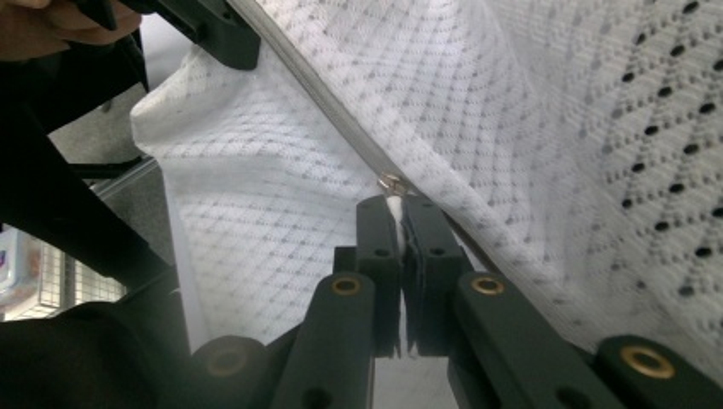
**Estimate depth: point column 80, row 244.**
36.5 cm

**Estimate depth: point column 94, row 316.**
26.9 cm

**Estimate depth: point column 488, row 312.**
6.0 cm

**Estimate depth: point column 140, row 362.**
23.6 cm

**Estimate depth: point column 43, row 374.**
21.7 cm

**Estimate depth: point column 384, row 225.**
8.8 cm

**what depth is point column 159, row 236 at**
112.6 cm

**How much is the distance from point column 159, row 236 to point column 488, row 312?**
124.3 cm

